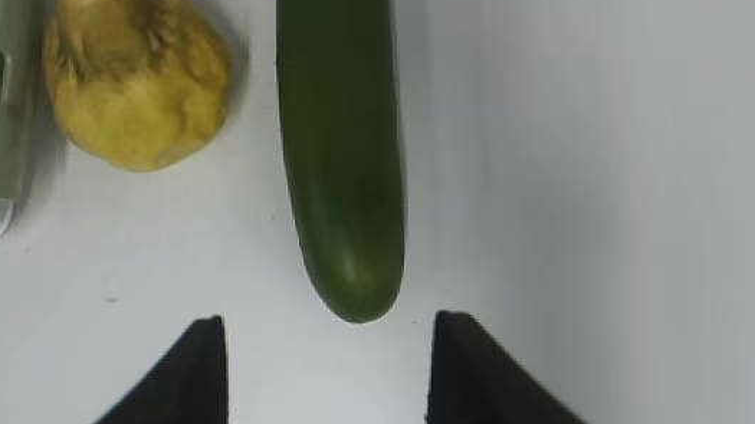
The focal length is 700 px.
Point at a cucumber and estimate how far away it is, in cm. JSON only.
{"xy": [337, 98], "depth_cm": 25.7}
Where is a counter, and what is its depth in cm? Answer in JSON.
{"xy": [590, 115], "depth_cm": 29.6}
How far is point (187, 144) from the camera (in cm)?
26.4
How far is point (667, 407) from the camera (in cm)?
28.5
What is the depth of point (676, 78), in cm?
29.5
